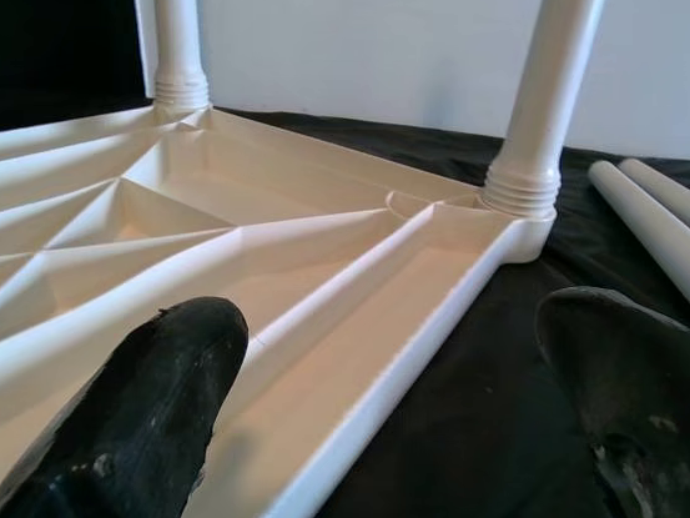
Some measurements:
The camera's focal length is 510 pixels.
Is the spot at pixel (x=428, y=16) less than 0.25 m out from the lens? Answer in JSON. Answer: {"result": false}
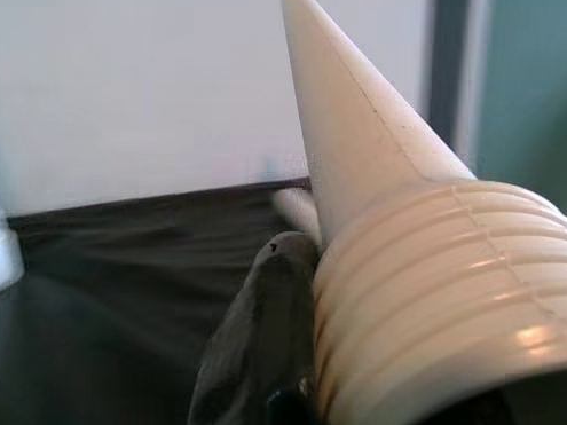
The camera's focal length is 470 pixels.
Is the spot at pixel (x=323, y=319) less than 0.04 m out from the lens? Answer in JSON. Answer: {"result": false}
